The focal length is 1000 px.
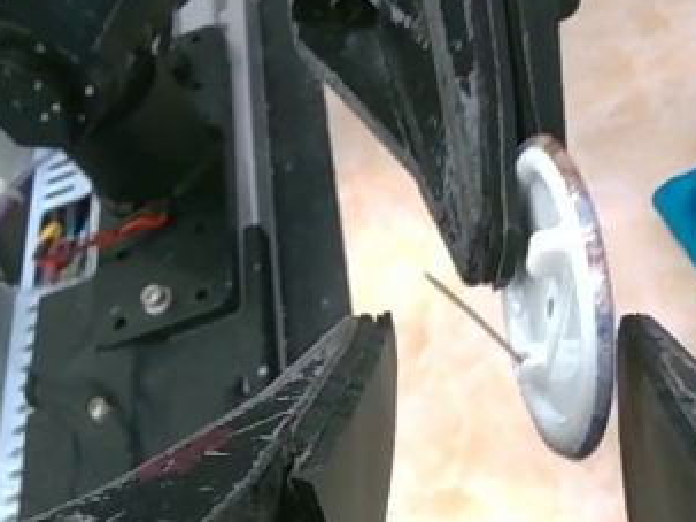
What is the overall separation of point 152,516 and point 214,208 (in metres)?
0.420

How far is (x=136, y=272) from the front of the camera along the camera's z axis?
19.37 inches

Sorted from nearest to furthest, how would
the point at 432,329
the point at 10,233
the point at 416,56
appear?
the point at 416,56, the point at 432,329, the point at 10,233

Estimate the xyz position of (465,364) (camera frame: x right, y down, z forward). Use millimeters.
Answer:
(49, 42, 406)

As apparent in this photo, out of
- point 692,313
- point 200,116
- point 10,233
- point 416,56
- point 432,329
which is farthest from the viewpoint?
point 10,233

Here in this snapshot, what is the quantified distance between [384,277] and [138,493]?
0.361 metres

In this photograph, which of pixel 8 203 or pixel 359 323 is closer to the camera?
pixel 359 323

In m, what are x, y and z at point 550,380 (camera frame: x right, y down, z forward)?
(0.027, 0.016, 0.130)

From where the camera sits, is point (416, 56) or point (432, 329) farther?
point (432, 329)

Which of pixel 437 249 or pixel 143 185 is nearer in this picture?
pixel 437 249

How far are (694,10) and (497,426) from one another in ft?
0.747

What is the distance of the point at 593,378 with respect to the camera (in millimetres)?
117

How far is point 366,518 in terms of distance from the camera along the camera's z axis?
117 mm

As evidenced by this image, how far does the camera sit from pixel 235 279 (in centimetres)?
47.0

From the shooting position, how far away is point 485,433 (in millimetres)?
385

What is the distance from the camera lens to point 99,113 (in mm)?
447

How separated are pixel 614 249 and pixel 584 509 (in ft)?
0.364

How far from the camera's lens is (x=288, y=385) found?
0.378ft

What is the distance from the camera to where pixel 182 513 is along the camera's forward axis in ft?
0.267

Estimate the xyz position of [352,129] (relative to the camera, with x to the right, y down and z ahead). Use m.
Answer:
(0.004, -0.066, 0.505)

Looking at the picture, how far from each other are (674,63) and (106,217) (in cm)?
28.8

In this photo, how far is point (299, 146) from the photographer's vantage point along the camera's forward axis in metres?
0.521

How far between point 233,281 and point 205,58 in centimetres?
15.7
